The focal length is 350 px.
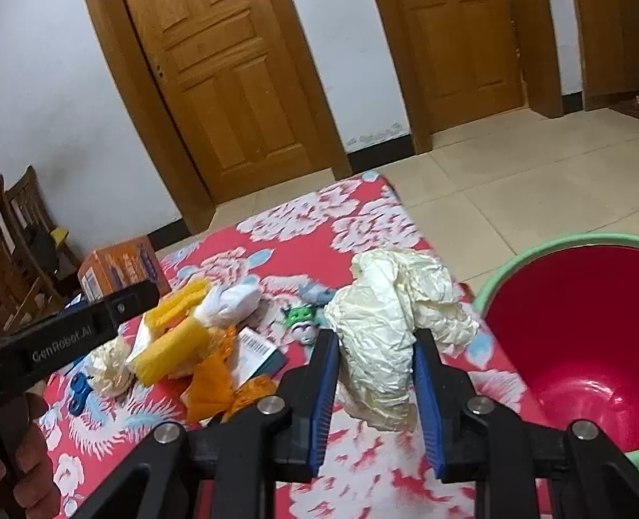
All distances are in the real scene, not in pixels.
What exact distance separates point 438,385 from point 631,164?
68.09 inches

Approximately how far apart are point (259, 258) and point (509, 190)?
47.61 inches

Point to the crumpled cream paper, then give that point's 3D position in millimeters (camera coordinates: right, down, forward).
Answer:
[392,311], at (25, 18, 117)

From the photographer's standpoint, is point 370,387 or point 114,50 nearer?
point 370,387

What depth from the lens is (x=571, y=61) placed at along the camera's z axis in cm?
140.7

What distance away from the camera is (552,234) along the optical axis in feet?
3.25

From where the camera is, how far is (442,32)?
1.58 m

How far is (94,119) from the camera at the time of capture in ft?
5.04

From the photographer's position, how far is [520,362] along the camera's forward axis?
0.38m

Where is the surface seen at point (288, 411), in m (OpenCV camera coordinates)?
(-0.008, 0.036, 0.079)

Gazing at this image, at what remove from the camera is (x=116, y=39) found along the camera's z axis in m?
1.31

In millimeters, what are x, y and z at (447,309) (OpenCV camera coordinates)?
(50, 20, 131)

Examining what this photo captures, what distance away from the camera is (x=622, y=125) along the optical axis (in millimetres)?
1314

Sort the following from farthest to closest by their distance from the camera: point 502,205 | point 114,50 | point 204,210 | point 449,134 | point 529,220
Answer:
point 204,210, point 449,134, point 114,50, point 502,205, point 529,220

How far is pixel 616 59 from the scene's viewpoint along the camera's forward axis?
130.9 centimetres

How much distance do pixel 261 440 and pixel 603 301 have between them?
1.324ft

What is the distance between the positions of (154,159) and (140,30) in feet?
2.59

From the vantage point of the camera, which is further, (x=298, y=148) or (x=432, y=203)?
(x=298, y=148)
